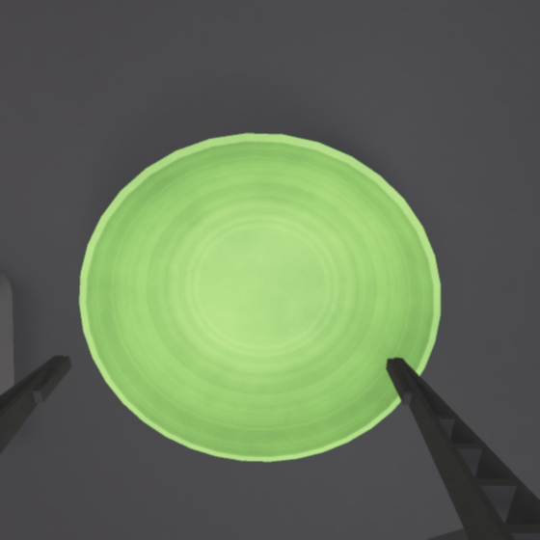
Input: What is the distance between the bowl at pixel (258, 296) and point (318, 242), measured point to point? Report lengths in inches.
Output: Roughly 1.9 in.
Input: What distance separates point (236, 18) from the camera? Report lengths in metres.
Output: Its depth is about 0.188 m.
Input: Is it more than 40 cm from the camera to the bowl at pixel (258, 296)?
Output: No.
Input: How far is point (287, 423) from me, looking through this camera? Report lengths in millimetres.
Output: Maybe 232 mm.
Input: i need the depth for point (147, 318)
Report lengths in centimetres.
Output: Close to 22.2 cm.
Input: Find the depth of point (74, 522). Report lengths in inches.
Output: Looks like 11.9 in.
